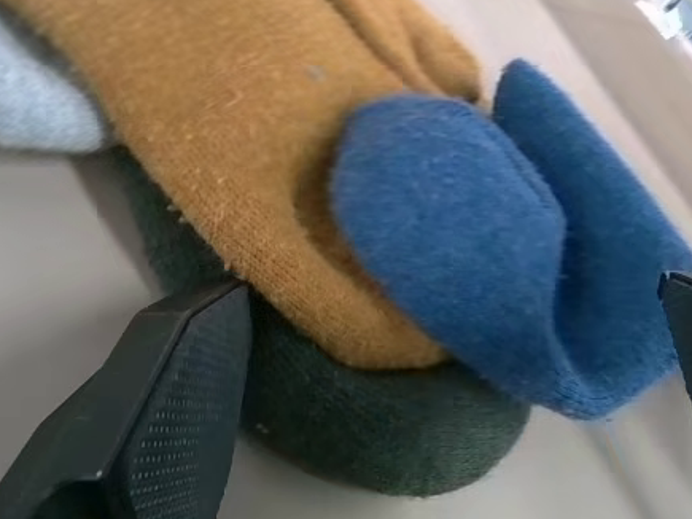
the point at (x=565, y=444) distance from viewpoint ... 14.6 centimeters
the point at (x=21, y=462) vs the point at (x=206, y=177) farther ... the point at (x=206, y=177)
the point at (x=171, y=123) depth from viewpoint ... 9.9 centimeters
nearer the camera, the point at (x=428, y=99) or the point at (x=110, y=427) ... the point at (x=110, y=427)
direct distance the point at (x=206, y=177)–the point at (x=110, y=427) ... 4.6 centimeters
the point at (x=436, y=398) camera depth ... 10.6 centimeters
